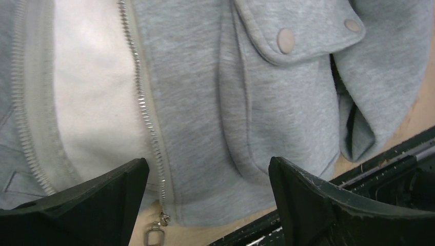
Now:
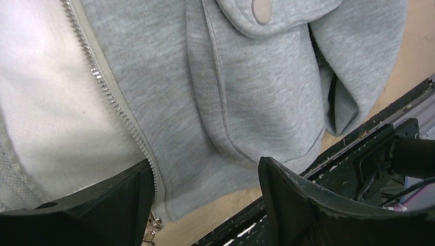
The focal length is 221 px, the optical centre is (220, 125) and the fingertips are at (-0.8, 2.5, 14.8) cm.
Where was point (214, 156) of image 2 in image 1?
[232, 175]
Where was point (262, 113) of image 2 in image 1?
[283, 132]
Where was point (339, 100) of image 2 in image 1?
[357, 127]
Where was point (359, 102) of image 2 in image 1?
[376, 132]
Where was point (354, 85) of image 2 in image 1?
[372, 116]
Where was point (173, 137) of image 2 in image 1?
[194, 150]
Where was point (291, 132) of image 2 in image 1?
[306, 153]
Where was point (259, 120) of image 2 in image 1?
[279, 140]
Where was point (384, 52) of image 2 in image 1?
[405, 86]
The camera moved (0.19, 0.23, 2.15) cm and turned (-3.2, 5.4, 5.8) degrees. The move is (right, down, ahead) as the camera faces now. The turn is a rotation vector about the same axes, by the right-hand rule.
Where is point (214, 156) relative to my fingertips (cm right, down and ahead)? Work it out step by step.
Match in image 1: (232, 175)
Lens distortion: small
Corrected for the turn = (232, 175) rotated by (3.2, -5.4, -5.8) degrees = (215, 162)
Shift in y = 162 - 156 = 6 px, too small to triangulate
Depth ~ 16.7 cm
Right of the camera = (x - centre x) * depth / focal length = (214 - 220) * 16.7 / 221 = -0.5 cm
Down from the camera = (y - centre y) * depth / focal length = (156 - 125) * 16.7 / 221 = 2.3 cm
From the fingertips = (right, down, depth) - fingertips = (-0.5, 2.3, 16.7) - (-0.8, 2.5, 14.8) = (0.3, -0.2, 1.9) cm
Is that point where the fingertips would close? maybe
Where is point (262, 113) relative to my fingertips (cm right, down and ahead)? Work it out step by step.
Match in image 1: (283, 132)
Lens distortion: small
Corrected for the turn = (283, 132) rotated by (3.2, -5.4, -5.8) degrees = (261, 114)
Shift in x = 261 - 262 = -1 px, too small to triangulate
Depth ~ 14.8 cm
Right of the camera = (x - centre x) * depth / focal length = (262 - 220) * 14.8 / 221 = 2.8 cm
Down from the camera = (y - centre y) * depth / focal length = (113 - 125) * 14.8 / 221 = -0.8 cm
From the fingertips = (right, down, depth) - fingertips = (2.8, -0.8, 14.8) - (-0.8, 2.5, 14.8) = (3.6, -3.3, 0.0) cm
Is that point where the fingertips would close? no
